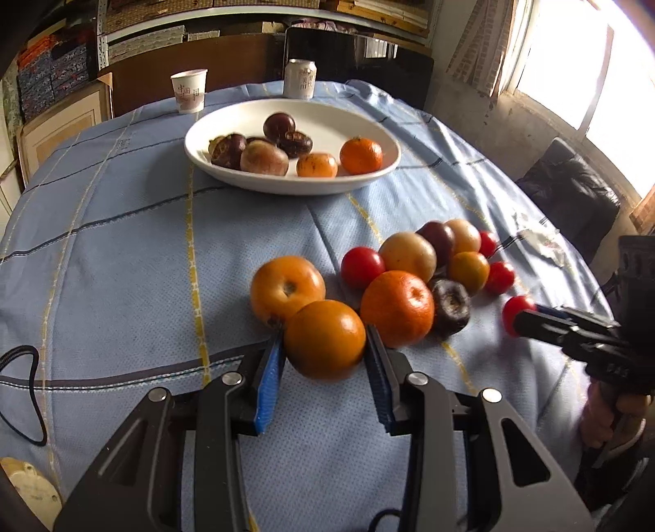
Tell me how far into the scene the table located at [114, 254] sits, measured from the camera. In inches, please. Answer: 6.4 in
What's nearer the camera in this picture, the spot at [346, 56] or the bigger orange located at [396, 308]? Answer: the bigger orange located at [396, 308]
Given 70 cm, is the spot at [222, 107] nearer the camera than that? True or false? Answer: true
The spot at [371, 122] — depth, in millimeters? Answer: 318 mm
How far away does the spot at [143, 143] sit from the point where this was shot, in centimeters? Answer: 28.2 cm
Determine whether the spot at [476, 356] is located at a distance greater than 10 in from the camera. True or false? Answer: false
